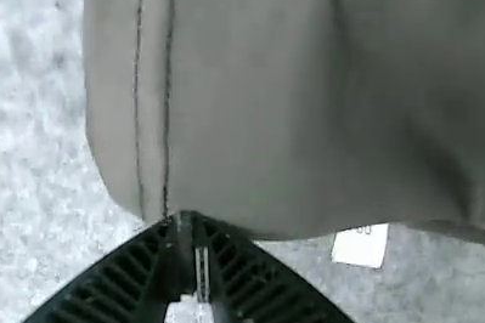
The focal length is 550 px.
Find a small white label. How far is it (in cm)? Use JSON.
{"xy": [360, 244], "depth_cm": 16.5}
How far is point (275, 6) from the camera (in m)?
0.121
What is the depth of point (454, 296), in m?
0.174
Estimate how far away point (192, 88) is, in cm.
13.0
